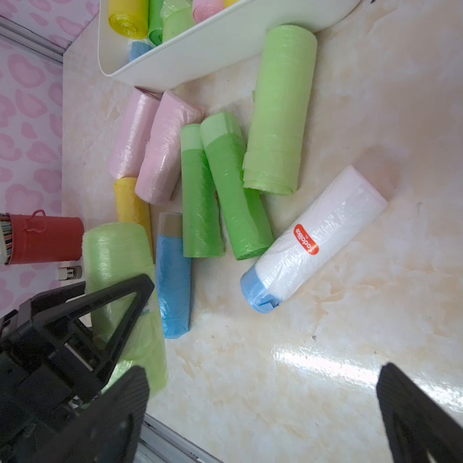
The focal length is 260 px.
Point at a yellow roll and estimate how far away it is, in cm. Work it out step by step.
Position in the image: (133, 16)
Endpoints: (108, 19), (148, 19)
Size in pixels = 148 − 108 = 40 px
Actual size ≈ 4.9 cm
Depth = focal length × actual size ÷ size in pixels = 260 × 4.9 ÷ 40 = 31.9 cm
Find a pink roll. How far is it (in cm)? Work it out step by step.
Position in the image: (159, 174)
Endpoints: (145, 200), (184, 101)
Size in pixels = √((184 − 145)² + (200 − 101)²) = 106 px
Actual size ≈ 13.0 cm
Depth = focal length × actual size ÷ size in pixels = 260 × 13.0 ÷ 106 = 31.9 cm
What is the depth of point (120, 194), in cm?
38.7
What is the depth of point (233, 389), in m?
0.311
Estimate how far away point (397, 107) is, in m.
0.215
